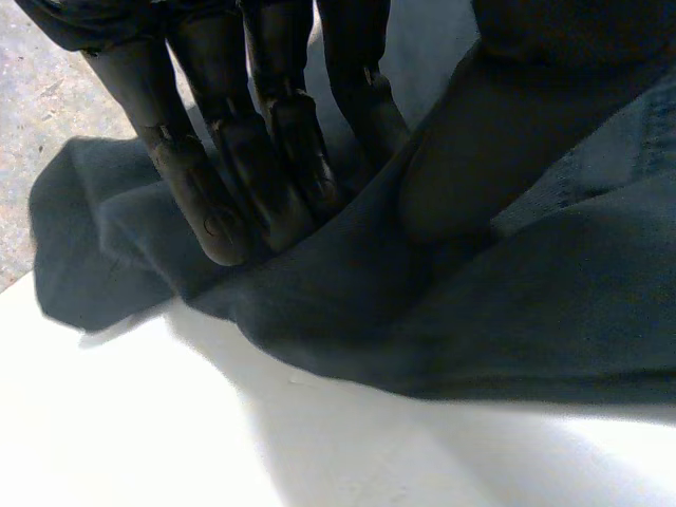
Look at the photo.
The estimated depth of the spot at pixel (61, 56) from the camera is 0.478 m.
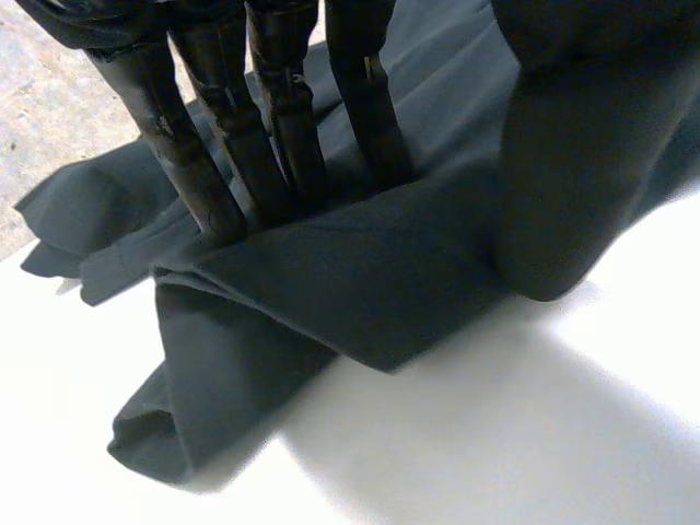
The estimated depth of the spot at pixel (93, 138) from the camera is 0.551 m.
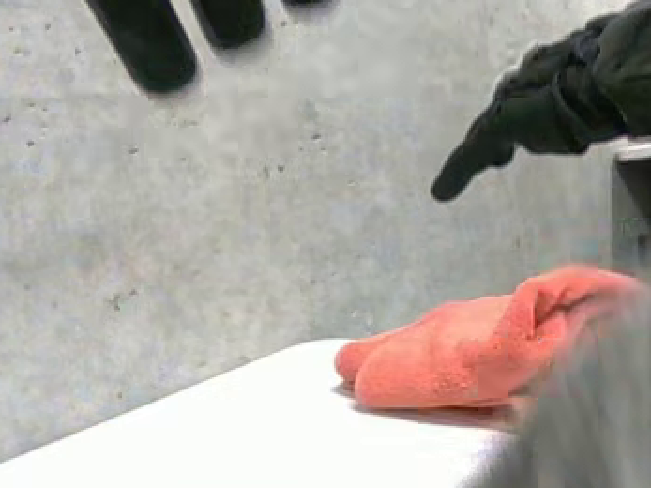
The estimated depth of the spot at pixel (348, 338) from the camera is 0.957 m.
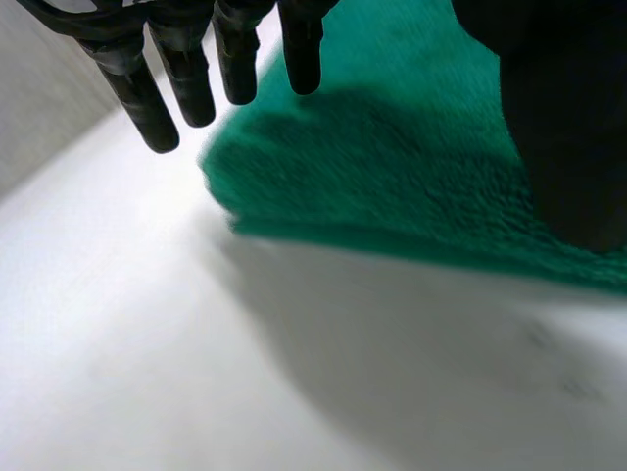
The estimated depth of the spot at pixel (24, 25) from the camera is 0.511 m.
